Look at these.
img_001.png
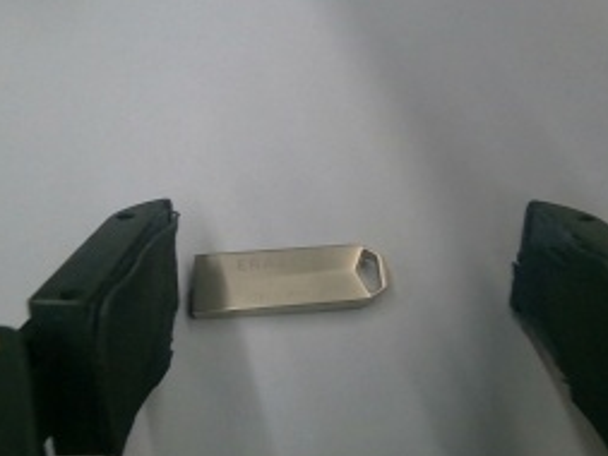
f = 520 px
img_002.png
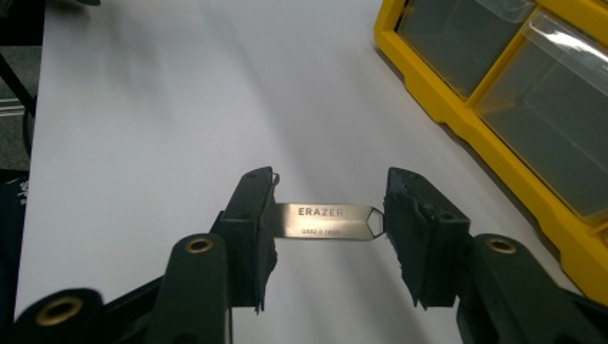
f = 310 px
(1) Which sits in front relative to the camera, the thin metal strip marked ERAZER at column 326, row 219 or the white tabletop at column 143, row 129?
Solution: It's the thin metal strip marked ERAZER.
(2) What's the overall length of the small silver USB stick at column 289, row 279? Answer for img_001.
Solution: It's about 4.0 cm long.
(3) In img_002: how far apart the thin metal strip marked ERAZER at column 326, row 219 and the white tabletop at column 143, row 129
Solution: The distance is about 17.8 cm.
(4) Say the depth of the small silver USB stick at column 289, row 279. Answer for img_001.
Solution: The depth is 10.6 cm.
